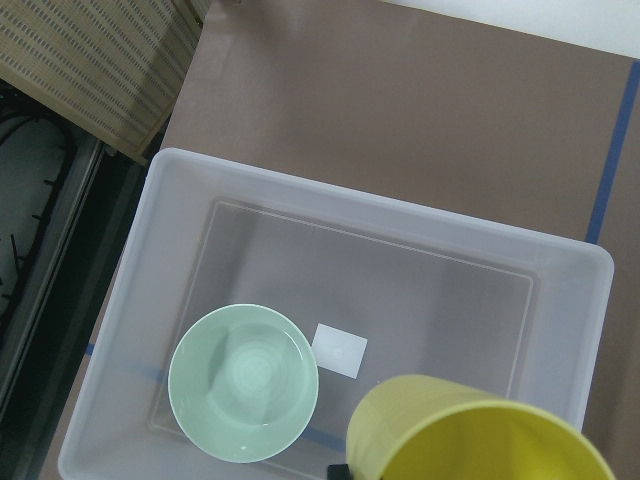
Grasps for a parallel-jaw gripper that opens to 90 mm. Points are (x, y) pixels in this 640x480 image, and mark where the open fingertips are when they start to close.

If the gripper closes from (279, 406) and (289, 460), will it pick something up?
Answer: Yes

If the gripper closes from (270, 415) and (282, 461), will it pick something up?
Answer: Yes

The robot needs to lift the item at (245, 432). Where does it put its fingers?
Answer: [[273, 417], [291, 455]]

